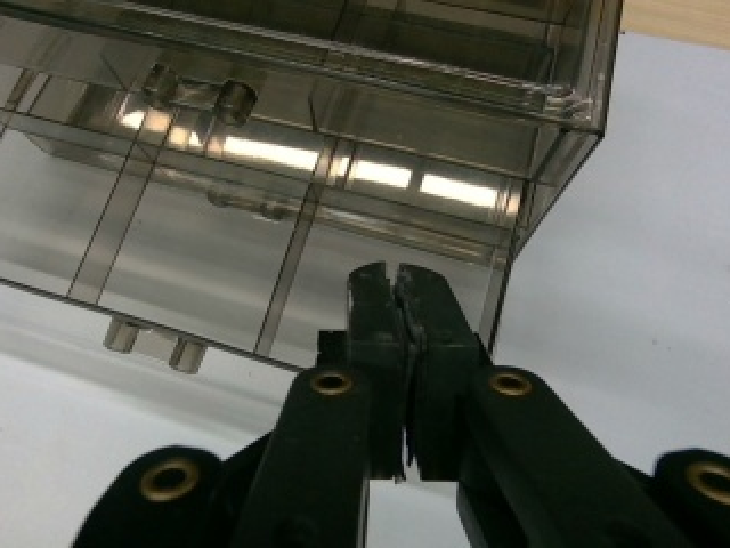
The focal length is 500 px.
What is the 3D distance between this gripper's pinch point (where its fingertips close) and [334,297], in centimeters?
10.9

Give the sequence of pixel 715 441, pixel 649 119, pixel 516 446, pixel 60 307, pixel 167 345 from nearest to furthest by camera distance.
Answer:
pixel 516 446
pixel 167 345
pixel 715 441
pixel 60 307
pixel 649 119

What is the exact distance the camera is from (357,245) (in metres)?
0.23

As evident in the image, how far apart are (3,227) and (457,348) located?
25.0cm

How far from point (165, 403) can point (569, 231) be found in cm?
19.2

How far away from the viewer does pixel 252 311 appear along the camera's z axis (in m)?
0.22

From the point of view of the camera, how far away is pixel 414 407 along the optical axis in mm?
79

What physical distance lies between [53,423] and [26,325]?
0.05 metres

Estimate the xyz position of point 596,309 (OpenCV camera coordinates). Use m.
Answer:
(0.099, 0.015, 0.215)

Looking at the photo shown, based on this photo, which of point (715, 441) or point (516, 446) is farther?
point (715, 441)

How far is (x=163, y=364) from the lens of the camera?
0.21 metres

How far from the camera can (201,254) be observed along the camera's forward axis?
22.7 centimetres

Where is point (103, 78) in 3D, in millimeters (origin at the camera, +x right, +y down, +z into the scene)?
(-90, -68, 168)

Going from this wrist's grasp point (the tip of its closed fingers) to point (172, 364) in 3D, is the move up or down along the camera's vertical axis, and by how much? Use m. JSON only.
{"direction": "down", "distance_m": 0.024}

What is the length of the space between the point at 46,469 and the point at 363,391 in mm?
194

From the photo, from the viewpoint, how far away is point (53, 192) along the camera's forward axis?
9.48 inches

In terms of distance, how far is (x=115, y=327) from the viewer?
0.17 meters

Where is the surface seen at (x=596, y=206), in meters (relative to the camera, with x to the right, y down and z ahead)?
(0.106, -0.031, 0.230)

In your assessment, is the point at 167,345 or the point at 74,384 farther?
the point at 74,384

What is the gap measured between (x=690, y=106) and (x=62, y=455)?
1.078 ft

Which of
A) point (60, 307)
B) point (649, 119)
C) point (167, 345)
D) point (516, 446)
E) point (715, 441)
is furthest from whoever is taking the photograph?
point (649, 119)

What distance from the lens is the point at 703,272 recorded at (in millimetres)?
219

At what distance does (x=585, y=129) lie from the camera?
124 mm

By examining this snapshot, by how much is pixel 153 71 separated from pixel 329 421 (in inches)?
5.35

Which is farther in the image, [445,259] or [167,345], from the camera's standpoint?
[445,259]

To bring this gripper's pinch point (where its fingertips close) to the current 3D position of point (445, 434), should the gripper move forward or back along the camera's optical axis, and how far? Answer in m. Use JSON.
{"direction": "back", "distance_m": 0.034}

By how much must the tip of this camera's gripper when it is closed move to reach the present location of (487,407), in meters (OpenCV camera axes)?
(0.011, 0.012, -0.045)
